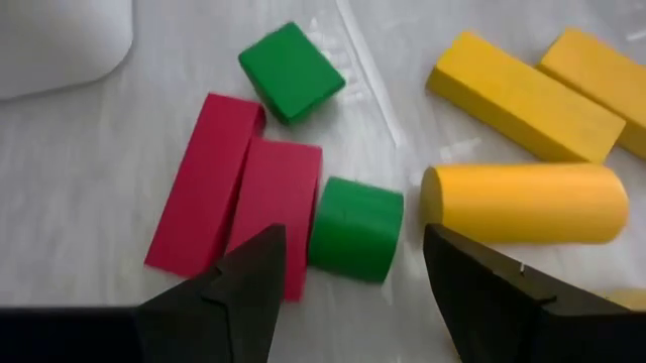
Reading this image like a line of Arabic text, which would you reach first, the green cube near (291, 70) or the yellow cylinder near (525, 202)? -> the yellow cylinder
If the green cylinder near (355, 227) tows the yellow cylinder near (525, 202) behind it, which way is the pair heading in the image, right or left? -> left
